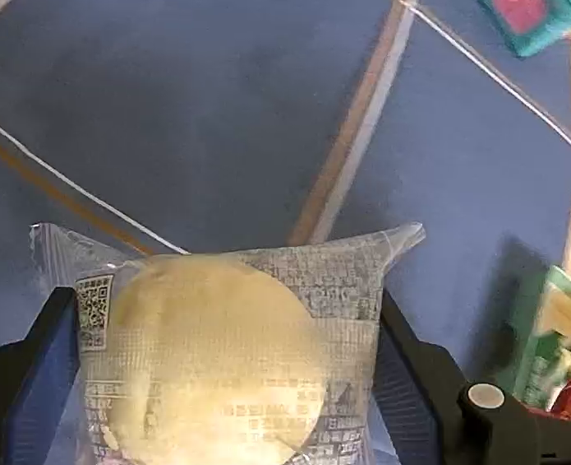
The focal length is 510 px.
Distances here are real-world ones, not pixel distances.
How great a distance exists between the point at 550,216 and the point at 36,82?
1.095ft

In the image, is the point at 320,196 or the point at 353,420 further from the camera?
the point at 320,196

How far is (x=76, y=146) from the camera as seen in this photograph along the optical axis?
20.2 centimetres

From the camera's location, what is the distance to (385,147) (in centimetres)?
27.3

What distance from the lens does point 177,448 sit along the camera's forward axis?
9.1 cm

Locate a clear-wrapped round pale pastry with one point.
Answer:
(218, 370)

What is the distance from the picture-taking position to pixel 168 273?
0.101 meters

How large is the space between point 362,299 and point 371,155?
0.176 meters

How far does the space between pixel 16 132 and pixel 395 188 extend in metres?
0.192

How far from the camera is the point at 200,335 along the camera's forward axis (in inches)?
3.67

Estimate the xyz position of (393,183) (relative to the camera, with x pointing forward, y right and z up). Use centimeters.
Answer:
(27.0, 5.9, 2.6)

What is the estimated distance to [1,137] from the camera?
18.8cm

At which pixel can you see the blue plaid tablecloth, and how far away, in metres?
[53, 29], 0.207 metres

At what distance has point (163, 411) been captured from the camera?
3.54 inches

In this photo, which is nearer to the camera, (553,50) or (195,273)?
(195,273)

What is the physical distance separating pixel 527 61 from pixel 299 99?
0.233m

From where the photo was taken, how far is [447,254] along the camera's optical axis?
0.905ft

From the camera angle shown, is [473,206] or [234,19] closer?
[234,19]

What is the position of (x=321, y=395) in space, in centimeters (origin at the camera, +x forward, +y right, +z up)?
(9.9, 0.8, -3.3)
